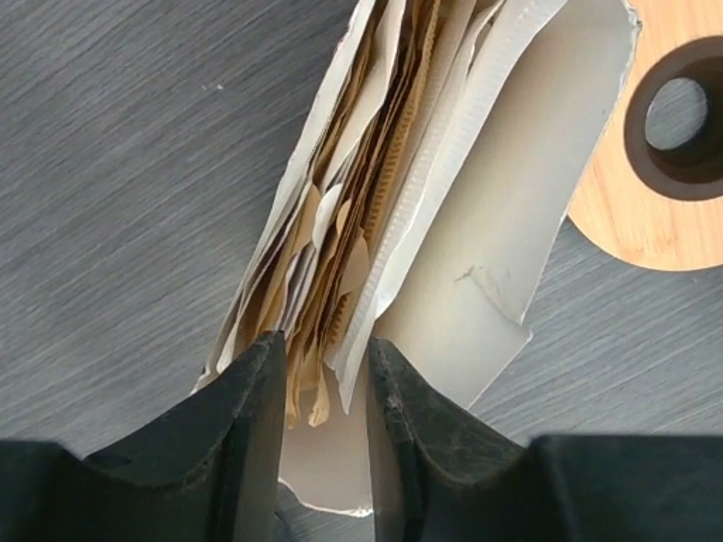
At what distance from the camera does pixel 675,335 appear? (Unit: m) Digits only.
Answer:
0.295
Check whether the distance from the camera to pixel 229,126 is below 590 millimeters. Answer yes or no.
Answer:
yes
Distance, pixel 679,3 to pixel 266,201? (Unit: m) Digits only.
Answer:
0.173
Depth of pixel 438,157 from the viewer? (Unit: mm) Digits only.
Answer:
141
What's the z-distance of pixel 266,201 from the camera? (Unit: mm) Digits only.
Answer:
265
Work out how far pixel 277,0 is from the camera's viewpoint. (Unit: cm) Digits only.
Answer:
23.7
